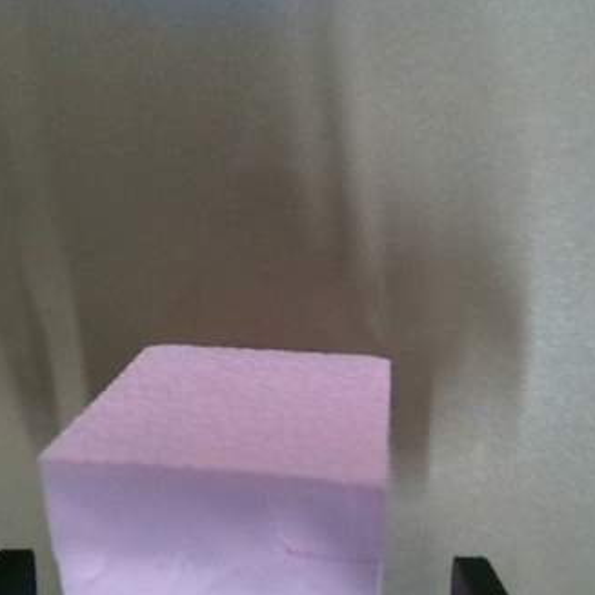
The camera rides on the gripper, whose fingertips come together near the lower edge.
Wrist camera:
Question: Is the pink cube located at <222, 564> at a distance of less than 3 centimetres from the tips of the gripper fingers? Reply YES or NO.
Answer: NO

